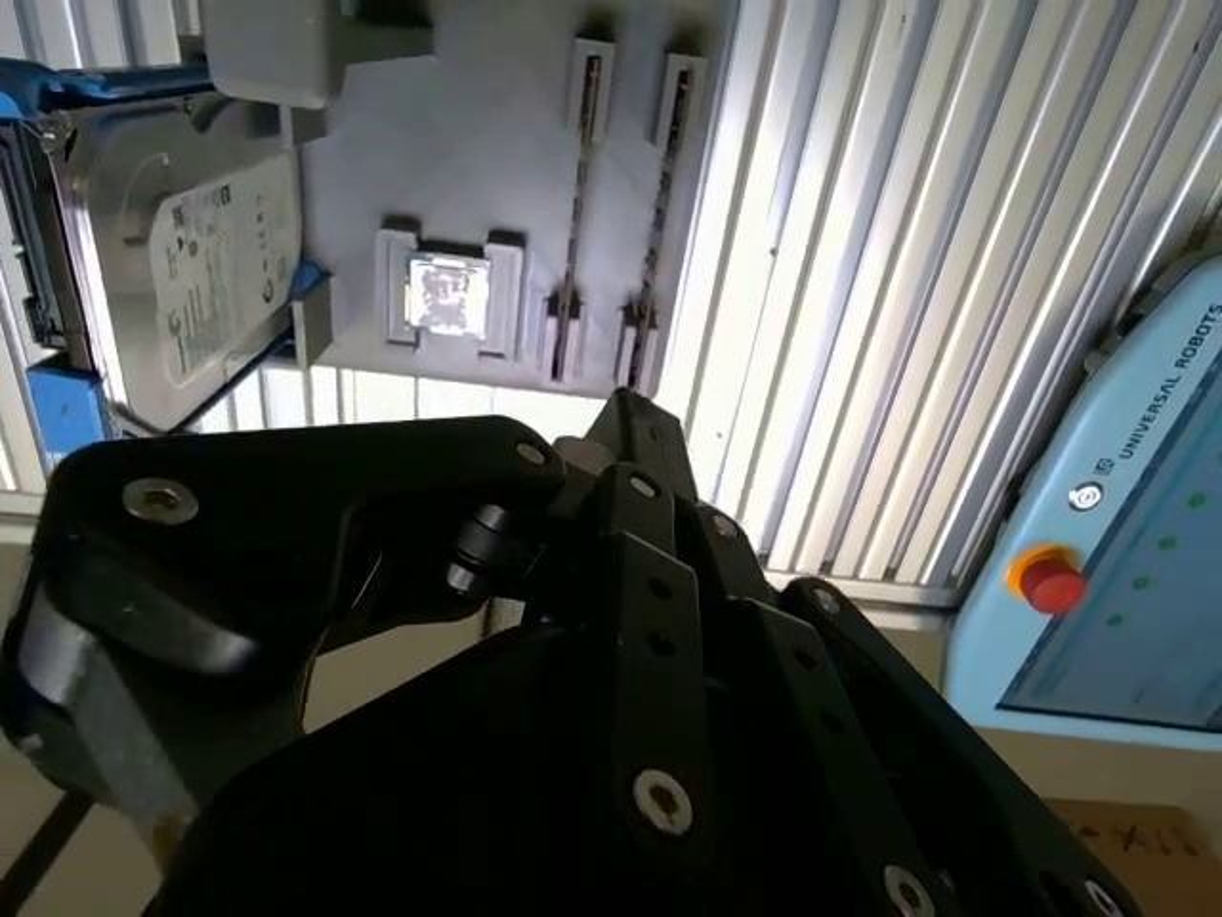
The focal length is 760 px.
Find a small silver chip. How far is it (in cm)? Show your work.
Pixel: (447, 285)
Opposite edges: (406, 290), (488, 299)
Span in pixels = √((488 − 406)² + (299 − 290)²) = 82 px
True span ≈ 3.7 cm
Distance = focal length × true span ÷ span in pixels = 760 × 3.7 ÷ 82 = 34.3 cm
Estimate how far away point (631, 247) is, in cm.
34.1
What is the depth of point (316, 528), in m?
0.081
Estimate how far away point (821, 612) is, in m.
0.111
